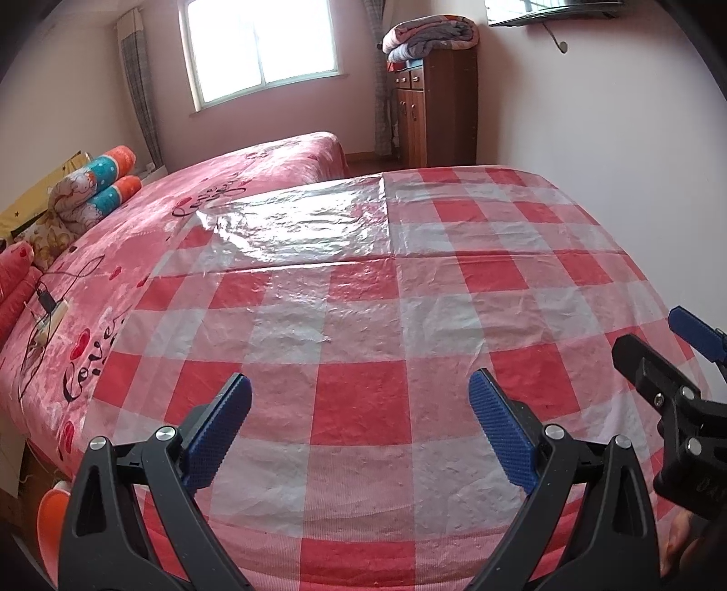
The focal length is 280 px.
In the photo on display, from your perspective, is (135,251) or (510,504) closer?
(510,504)

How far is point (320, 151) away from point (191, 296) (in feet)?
3.252

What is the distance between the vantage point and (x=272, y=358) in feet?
0.601

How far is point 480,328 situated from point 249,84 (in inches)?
111.86

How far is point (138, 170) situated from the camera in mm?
1792

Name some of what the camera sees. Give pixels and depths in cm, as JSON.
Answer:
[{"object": "pink bed", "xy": [136, 237], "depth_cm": 67.8}, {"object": "checked plastic sheet", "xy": [363, 318], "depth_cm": 20.2}]

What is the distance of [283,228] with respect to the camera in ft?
1.011

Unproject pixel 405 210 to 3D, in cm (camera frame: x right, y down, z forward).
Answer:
(5.3, -10.0, 31.0)

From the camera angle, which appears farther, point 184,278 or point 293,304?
point 184,278

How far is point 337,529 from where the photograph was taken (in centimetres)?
10.2

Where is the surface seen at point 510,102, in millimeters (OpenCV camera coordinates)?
(654, -842, 857)

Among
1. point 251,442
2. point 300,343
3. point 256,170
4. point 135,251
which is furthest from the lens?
point 256,170

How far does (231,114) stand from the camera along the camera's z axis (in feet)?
6.452

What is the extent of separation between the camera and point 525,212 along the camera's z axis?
0.293 metres

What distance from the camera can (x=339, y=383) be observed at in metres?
0.166

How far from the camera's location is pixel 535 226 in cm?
27.0

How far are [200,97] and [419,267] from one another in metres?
2.964

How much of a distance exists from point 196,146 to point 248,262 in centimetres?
275.8
